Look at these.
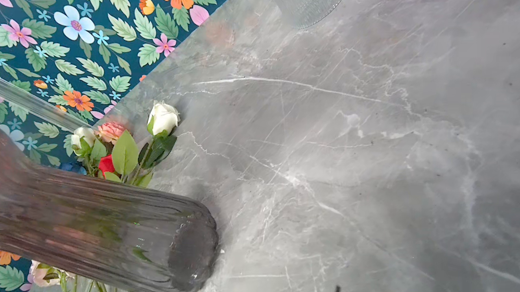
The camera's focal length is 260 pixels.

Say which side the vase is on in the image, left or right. left
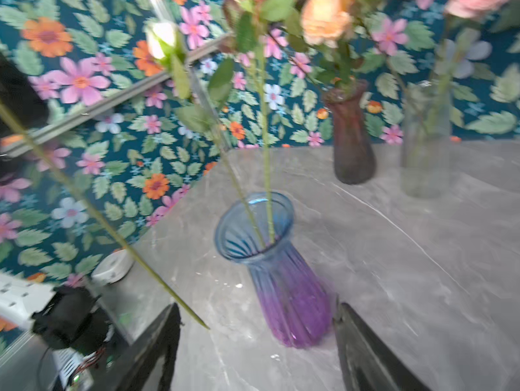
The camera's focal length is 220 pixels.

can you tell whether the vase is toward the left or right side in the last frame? right
